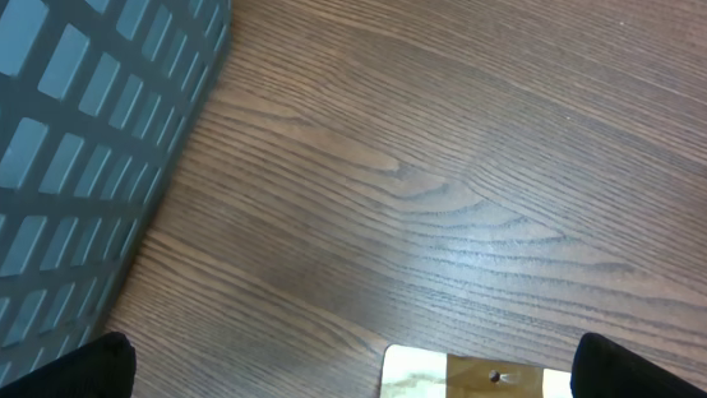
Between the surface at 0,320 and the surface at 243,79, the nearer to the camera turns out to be the surface at 0,320.
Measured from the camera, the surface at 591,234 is 0.304 meters away.
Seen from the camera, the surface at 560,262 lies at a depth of 0.302 meters.
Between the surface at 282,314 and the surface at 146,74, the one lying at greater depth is the surface at 282,314.
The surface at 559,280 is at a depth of 0.300 meters.
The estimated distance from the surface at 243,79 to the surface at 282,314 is 0.179 meters.
